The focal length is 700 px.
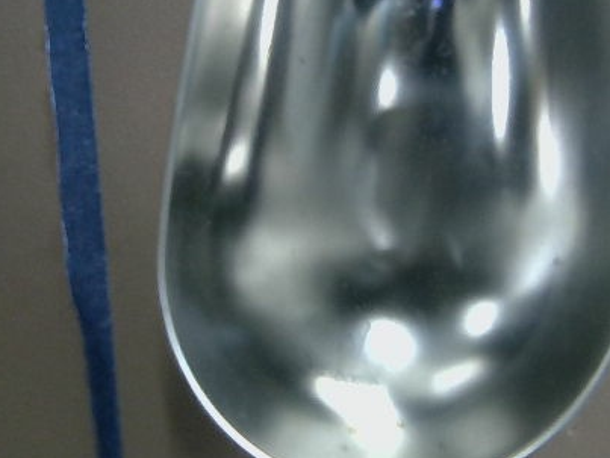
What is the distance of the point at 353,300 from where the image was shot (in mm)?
151

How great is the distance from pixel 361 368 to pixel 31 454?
0.296 feet

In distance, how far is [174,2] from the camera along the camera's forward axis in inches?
6.83

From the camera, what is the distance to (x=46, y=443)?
0.589 ft

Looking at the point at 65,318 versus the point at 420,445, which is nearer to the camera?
the point at 420,445

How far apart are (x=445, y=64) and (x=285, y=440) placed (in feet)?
0.294

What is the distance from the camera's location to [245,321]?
0.147 m

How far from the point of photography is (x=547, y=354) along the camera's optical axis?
157 mm

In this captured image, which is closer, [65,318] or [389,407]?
[389,407]

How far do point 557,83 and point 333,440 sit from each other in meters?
0.095

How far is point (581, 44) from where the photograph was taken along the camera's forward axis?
16.7cm

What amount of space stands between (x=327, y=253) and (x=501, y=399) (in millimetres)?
50

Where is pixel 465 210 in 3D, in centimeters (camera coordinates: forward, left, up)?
(15.6, -3.6, 0.4)

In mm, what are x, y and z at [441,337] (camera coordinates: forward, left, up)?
(151, -29, -23)

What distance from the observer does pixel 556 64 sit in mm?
162

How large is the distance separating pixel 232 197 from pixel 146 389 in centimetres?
6.0

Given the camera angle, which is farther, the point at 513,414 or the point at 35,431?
the point at 35,431

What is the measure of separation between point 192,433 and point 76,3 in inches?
4.40

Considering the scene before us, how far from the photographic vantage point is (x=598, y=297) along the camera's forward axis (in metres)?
0.165

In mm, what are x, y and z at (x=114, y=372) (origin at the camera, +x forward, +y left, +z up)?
(180, 48, -36)

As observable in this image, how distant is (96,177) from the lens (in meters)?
0.175
